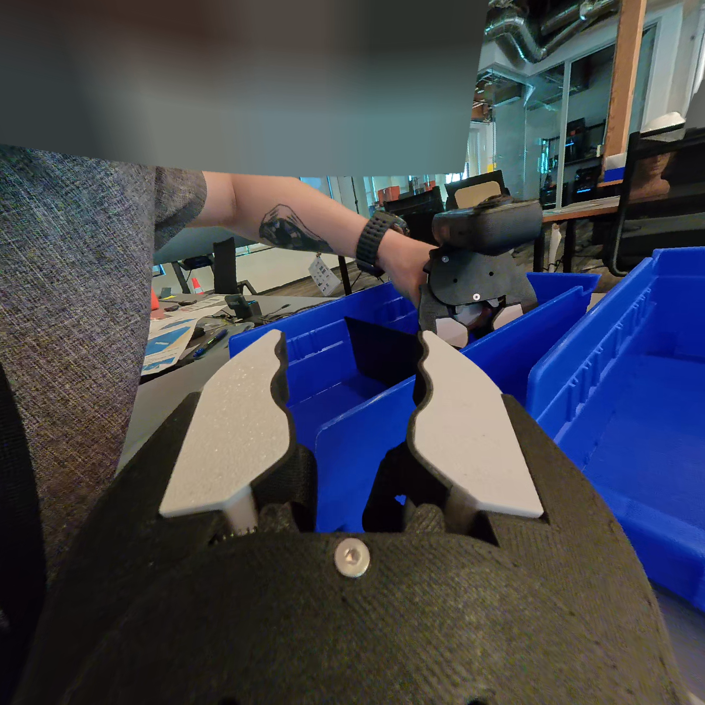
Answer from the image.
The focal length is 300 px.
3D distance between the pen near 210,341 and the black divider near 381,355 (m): 0.521
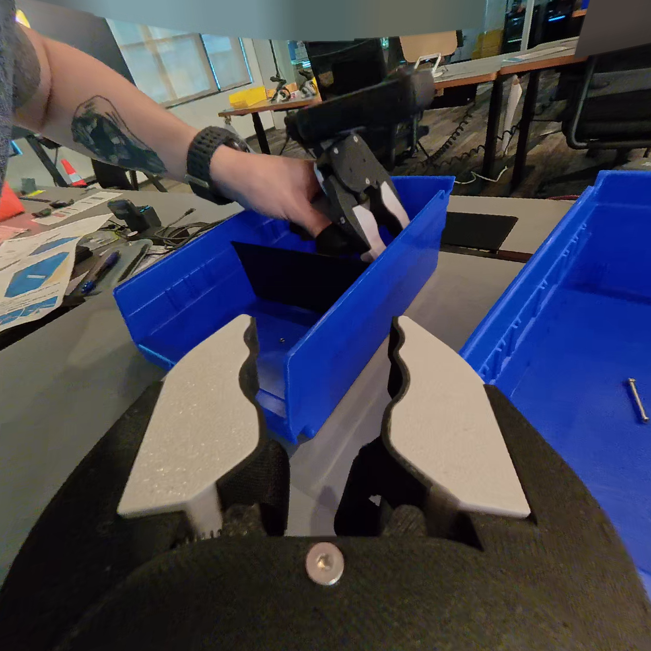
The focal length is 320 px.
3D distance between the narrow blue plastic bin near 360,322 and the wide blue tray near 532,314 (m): 0.119
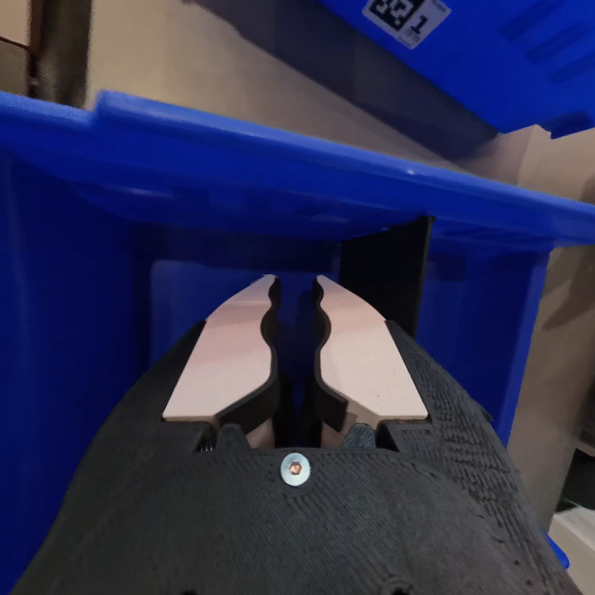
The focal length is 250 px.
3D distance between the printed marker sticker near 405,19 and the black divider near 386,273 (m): 0.150
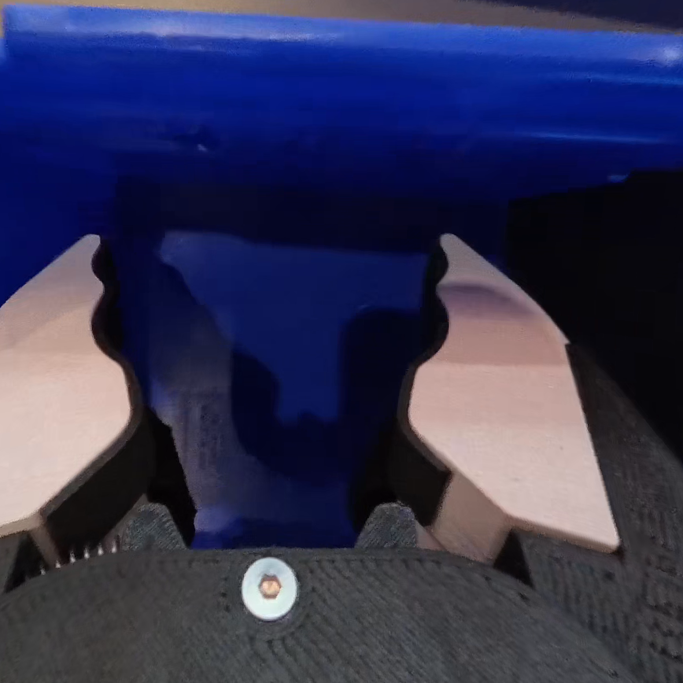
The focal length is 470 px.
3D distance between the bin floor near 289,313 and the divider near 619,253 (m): 0.095
